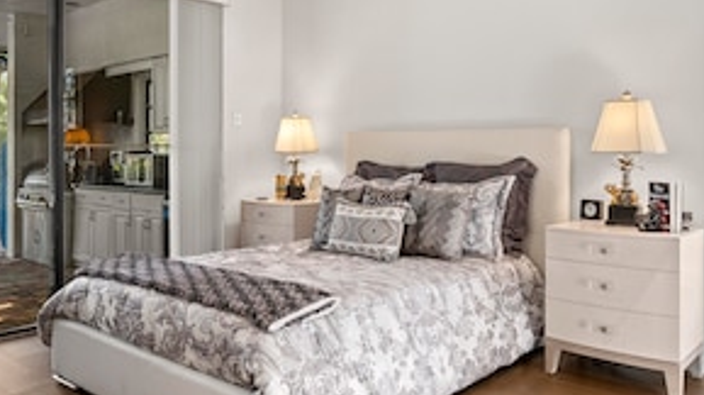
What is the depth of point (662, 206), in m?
3.064
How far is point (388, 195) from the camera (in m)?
3.644
